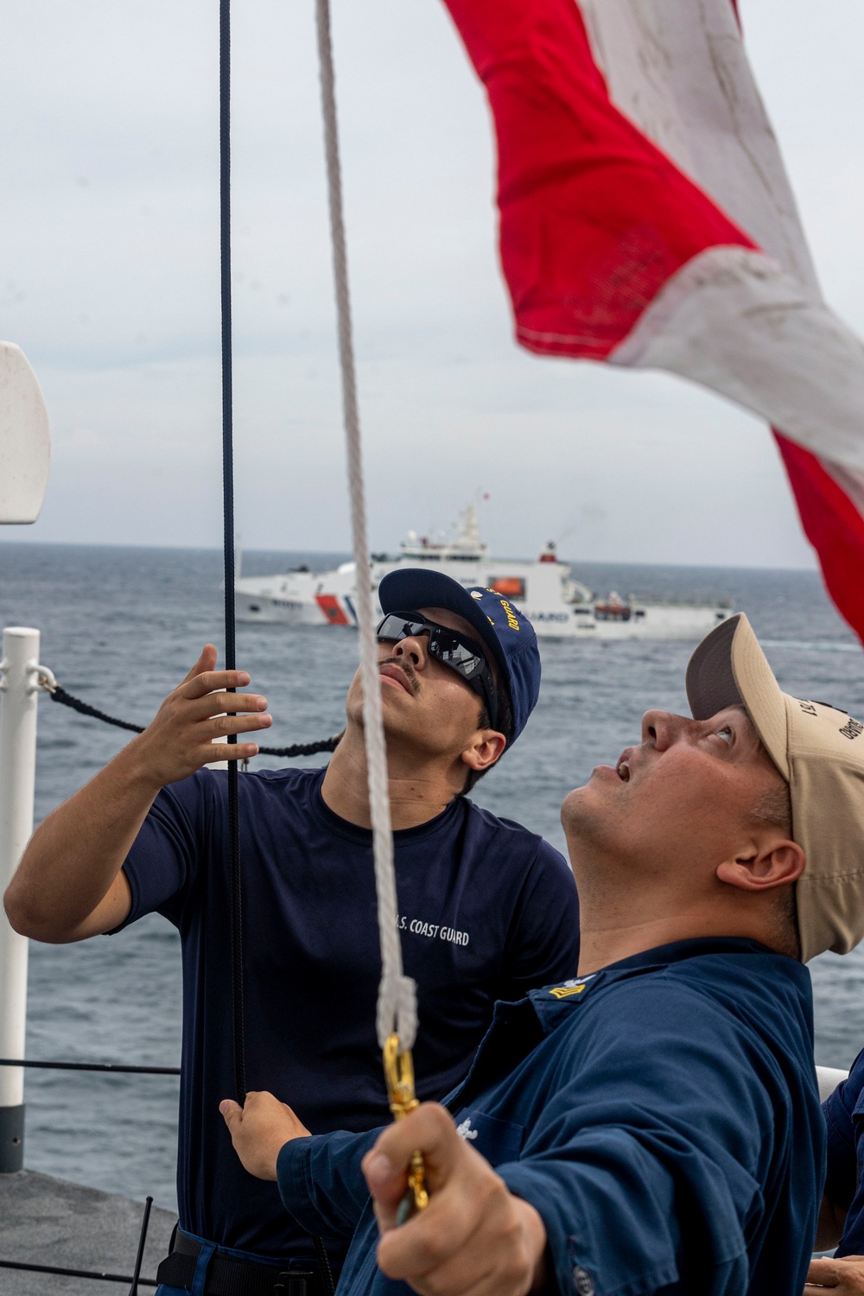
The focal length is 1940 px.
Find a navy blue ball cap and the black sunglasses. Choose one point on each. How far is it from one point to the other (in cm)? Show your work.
Navy blue ball cap: pixel (486, 625), depth ≈ 225.7 cm
Black sunglasses: pixel (446, 652), depth ≈ 226.1 cm
Gap in the image plane ≈ 5.6 cm
Depth gap = 226.1 - 225.7 = 0.4 cm
Straight-line distance = √(gap in the image plane² + depth gap²) = √(5.6² + 0.4²) = 5.6 cm
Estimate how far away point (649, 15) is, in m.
1.510
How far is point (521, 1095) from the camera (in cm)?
161.6
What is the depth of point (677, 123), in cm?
149.5
